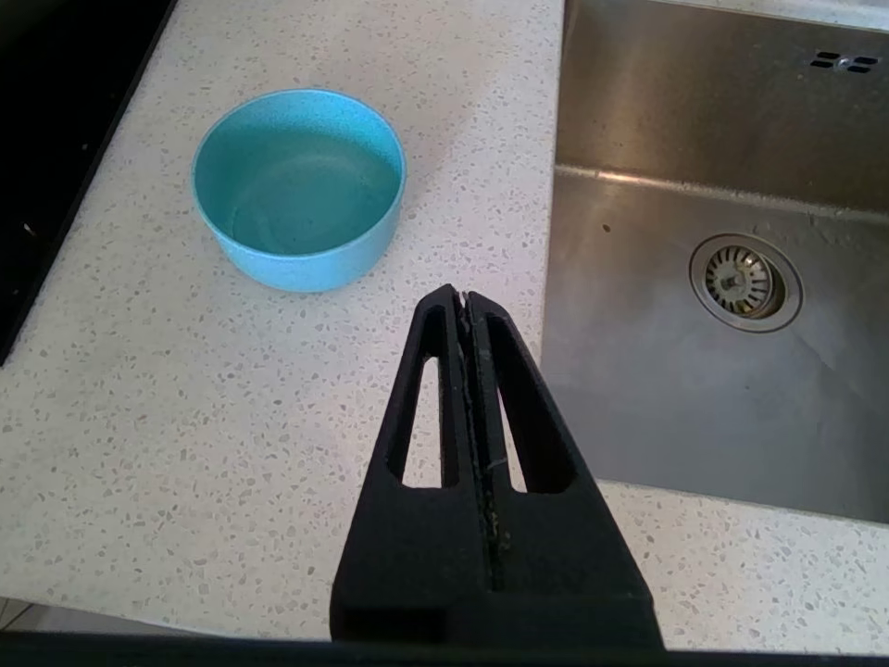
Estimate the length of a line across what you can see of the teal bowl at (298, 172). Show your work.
Actual span: about 12.1 cm
Edges: (277, 288), (314, 89)
Span in the image = sqrt((314 - 277)^2 + (288 - 89)^2) = 202 px
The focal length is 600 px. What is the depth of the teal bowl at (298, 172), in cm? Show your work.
Depth = focal length * actual span / span in the image = 600 * 12.1 / 202 = 35.9 cm
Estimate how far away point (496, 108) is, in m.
0.43
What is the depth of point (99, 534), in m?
0.30
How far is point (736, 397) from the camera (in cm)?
48.1
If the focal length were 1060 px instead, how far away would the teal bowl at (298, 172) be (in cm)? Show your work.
Depth = focal length * actual span / span in the image = 1060 * 12.1 / 202 = 63.5 cm
